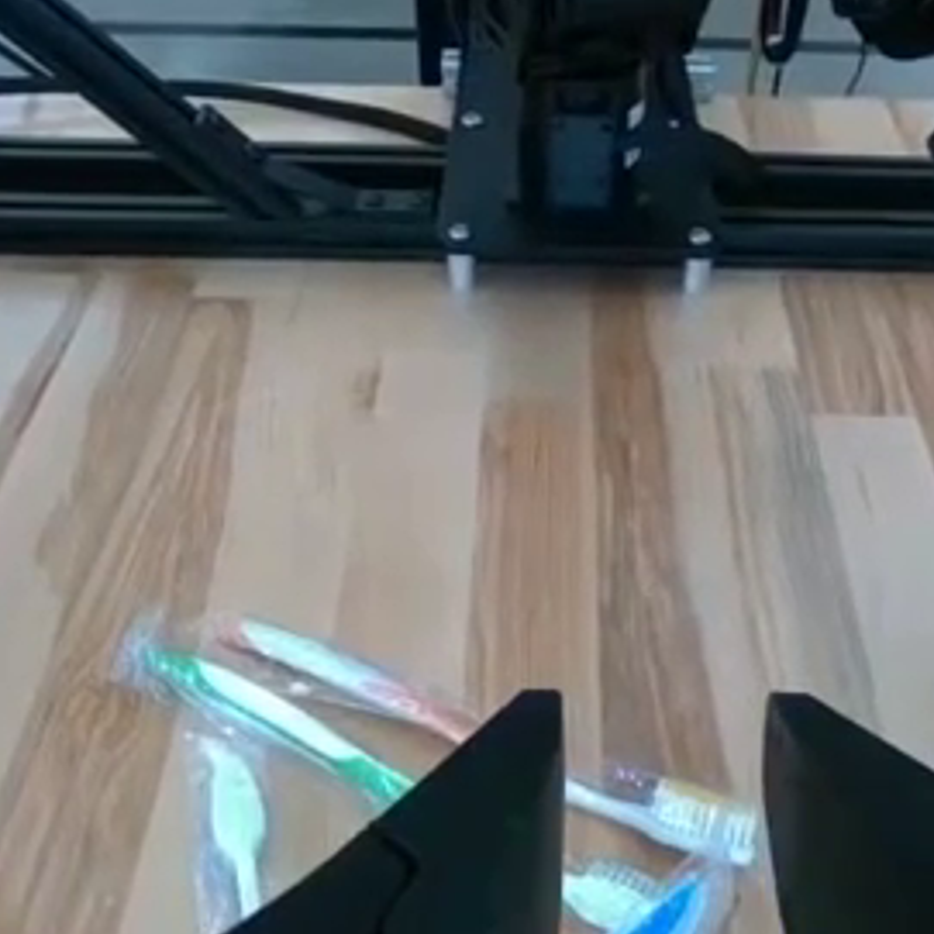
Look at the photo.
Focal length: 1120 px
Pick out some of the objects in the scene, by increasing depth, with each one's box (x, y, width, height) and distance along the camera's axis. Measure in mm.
1. wrapped toothbrush: [121, 617, 637, 248]; 322 mm
2. wrapped toothbrush: [117, 617, 324, 200]; 344 mm

